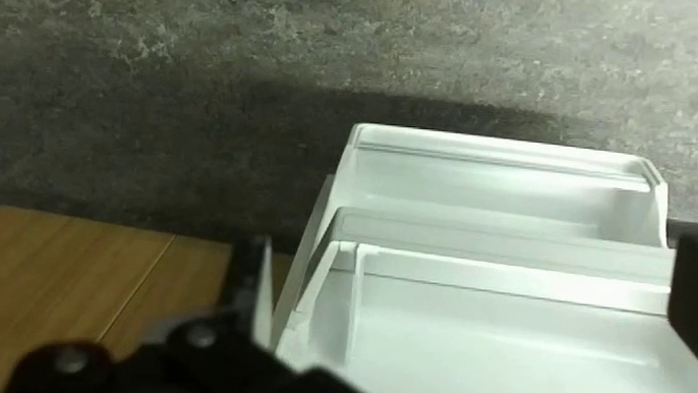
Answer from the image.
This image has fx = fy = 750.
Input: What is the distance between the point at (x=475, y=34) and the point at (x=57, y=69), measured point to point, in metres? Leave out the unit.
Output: 0.85
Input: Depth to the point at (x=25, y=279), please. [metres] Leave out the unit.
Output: 1.28
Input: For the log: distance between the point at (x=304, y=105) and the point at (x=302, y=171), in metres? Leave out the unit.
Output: 0.14
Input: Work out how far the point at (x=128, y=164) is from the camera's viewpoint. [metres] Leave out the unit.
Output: 1.57
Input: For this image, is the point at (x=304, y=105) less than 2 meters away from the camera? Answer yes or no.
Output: Yes
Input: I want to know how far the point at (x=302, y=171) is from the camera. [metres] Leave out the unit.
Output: 1.51
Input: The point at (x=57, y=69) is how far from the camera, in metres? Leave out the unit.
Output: 1.51
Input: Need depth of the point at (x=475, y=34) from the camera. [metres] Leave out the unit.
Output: 1.35
